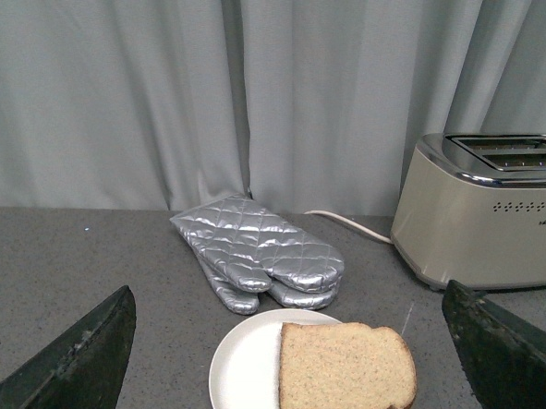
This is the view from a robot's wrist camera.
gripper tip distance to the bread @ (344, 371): 12.9 in
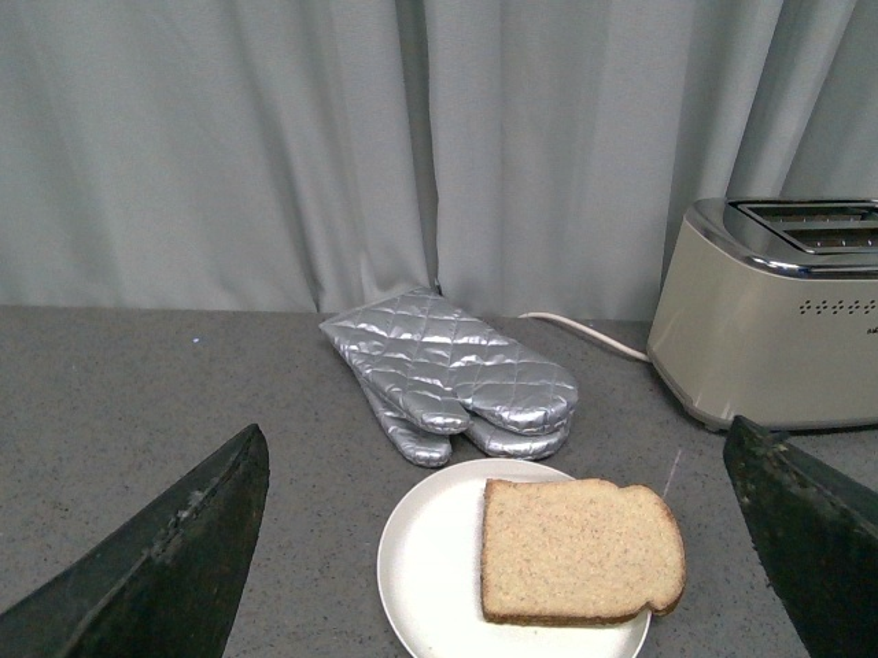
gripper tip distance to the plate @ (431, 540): 13.3 in
